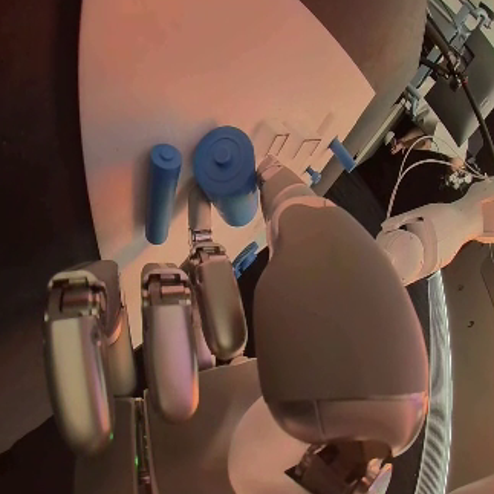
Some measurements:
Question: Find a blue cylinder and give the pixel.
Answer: column 162, row 190

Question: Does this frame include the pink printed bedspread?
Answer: no

